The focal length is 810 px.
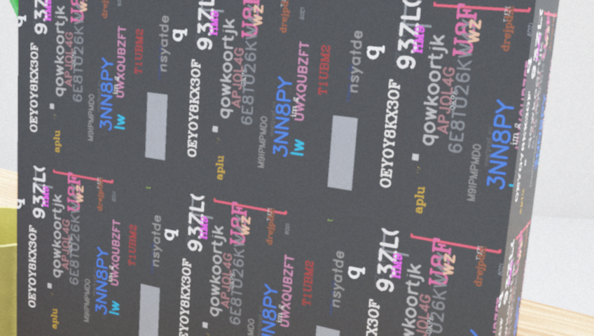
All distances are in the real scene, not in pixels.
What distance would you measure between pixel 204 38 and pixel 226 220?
0.071 meters

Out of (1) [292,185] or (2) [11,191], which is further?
(2) [11,191]

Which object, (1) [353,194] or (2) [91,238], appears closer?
(1) [353,194]

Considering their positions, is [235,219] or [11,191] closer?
[235,219]

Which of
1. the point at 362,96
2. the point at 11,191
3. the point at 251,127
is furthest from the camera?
the point at 11,191

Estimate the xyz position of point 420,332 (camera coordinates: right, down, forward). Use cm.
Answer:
(4.4, 5.9, 29.2)

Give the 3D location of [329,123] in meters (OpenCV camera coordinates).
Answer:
(0.012, -0.016, 0.295)

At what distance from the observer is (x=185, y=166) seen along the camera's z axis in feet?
1.063

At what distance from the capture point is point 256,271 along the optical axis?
1.041 ft

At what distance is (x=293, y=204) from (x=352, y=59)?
0.059m

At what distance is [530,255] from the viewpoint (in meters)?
3.005

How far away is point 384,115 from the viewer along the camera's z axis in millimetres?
286

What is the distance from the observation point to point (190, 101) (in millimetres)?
319

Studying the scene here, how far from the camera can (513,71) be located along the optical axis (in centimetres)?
26.6

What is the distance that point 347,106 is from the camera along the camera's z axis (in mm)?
292

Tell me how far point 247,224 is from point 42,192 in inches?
4.02

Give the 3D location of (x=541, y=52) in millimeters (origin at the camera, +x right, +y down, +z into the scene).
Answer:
(86, -41, 287)

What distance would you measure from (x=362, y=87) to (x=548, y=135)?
3.460 m

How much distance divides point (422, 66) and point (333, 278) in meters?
0.086

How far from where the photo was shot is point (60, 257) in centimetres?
35.8

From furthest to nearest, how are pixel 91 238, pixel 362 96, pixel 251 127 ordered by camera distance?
pixel 91 238 → pixel 251 127 → pixel 362 96

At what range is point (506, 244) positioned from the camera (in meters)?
0.275

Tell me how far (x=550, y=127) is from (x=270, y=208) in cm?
344.8
